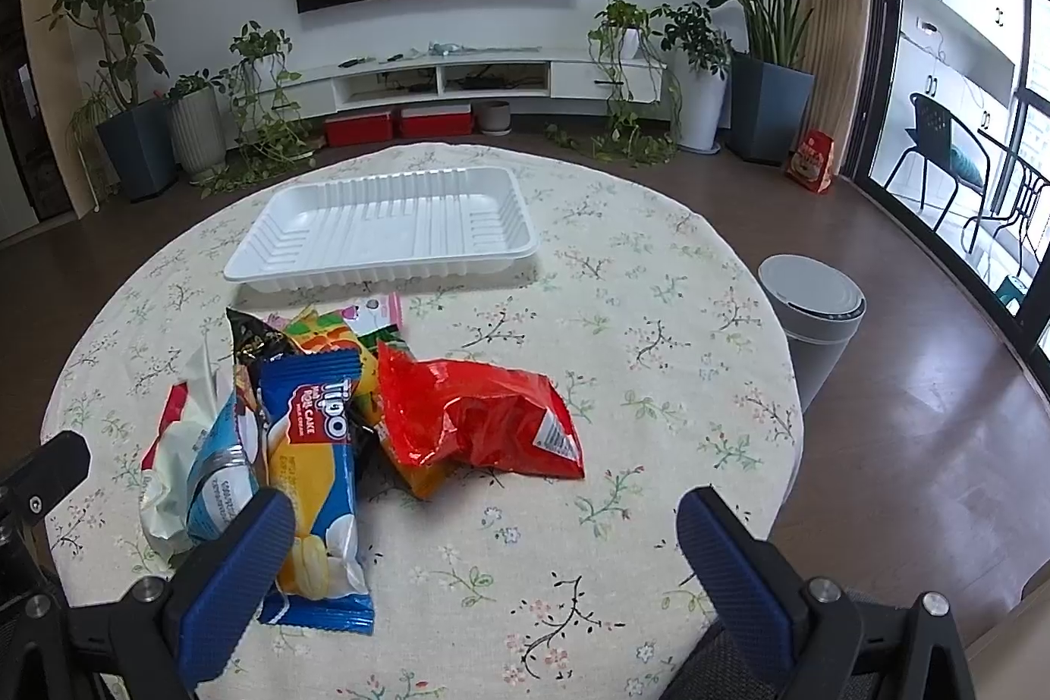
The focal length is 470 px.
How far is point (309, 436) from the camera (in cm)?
19.7
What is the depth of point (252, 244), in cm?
40.0
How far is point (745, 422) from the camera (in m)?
0.257
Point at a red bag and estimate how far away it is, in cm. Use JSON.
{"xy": [476, 417], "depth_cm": 22.0}
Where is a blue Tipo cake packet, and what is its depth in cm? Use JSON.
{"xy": [324, 463], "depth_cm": 19.3}
